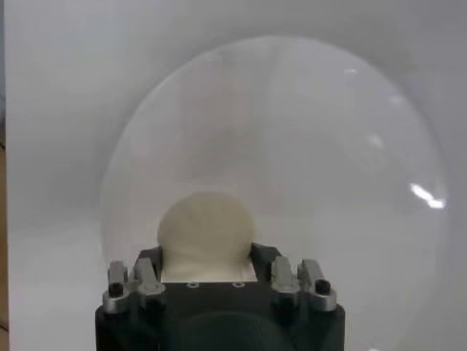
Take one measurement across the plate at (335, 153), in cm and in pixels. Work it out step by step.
Actual size ≈ 30.4 cm
Edges: (129, 123), (443, 235)
Size in pixels = √((443 − 129)² + (235 − 123)²) = 333 px
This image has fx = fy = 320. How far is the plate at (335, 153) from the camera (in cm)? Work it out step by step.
Distance from the camera = focal length × actual size ÷ size in pixels = 320 × 30.4 ÷ 333 = 29.2 cm
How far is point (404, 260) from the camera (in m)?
0.297
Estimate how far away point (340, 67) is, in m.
0.268
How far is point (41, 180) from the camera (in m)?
0.270
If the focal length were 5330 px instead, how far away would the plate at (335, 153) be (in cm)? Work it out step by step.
Distance from the camera = focal length × actual size ÷ size in pixels = 5330 × 30.4 ÷ 333 = 486.6 cm
